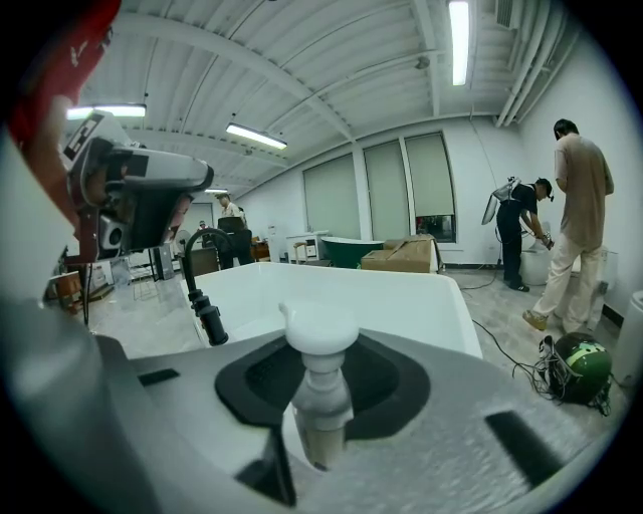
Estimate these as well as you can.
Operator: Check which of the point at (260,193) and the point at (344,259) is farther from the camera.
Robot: The point at (260,193)
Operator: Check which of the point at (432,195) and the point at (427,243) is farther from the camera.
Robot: The point at (432,195)
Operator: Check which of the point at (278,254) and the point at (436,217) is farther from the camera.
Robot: The point at (278,254)
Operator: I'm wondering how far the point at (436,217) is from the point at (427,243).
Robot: 1.59 m
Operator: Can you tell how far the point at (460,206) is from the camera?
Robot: 2.04 m
